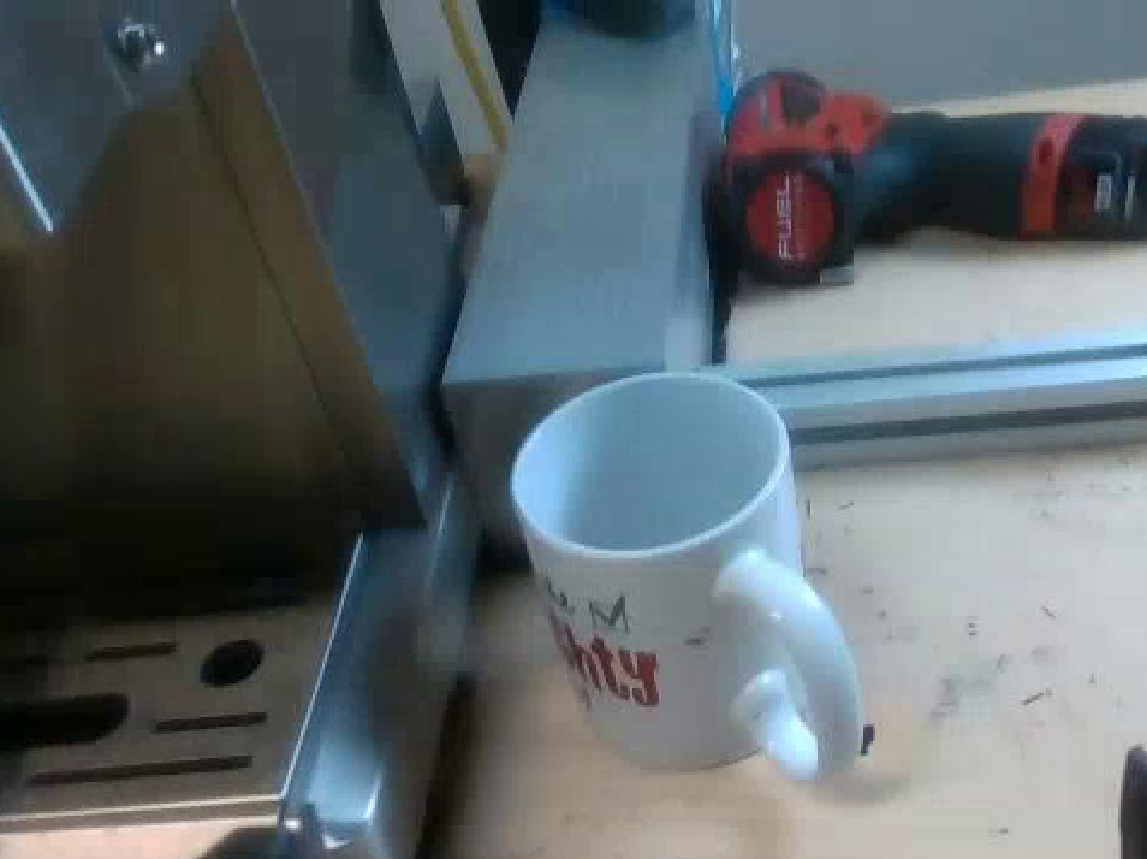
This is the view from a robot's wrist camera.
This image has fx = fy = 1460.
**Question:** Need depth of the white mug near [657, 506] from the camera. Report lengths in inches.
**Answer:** approximately 18.4 in

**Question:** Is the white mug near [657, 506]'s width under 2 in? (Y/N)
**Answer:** N

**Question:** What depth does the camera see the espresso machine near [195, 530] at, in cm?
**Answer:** approximately 48.9 cm

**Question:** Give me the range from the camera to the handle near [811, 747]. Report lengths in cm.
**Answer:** approximately 42.4 cm

